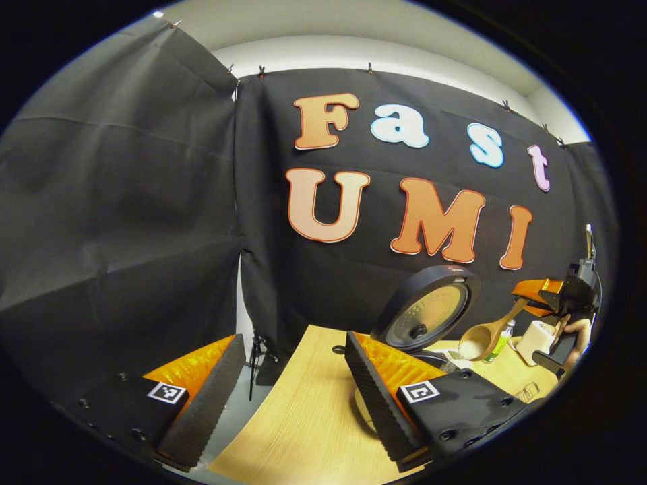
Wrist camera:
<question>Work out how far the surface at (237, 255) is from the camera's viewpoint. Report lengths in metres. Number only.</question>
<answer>0.964</answer>
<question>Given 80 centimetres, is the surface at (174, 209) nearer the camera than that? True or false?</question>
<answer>true</answer>
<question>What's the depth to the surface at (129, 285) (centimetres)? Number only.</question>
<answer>36.0</answer>
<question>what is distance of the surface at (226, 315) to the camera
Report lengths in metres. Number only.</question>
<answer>0.881</answer>
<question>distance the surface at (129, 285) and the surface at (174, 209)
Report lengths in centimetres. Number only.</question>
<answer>30.1</answer>
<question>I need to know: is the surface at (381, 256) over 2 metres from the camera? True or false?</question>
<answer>false</answer>
